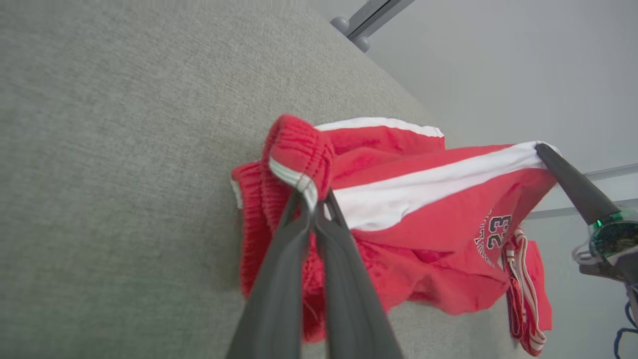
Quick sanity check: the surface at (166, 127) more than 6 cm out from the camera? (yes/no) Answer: Yes
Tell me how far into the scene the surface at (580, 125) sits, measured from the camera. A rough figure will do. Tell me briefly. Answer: About 70 cm from the camera.
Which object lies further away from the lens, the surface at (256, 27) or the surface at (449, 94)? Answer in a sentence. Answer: The more distant is the surface at (449, 94).
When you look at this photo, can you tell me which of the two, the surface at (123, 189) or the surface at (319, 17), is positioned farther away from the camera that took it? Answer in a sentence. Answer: The surface at (319, 17) is the more distant one.
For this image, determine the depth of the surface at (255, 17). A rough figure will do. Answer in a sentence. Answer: The surface at (255, 17) sits about 18 cm away.
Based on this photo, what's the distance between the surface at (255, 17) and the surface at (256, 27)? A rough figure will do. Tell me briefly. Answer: Around 1 cm.
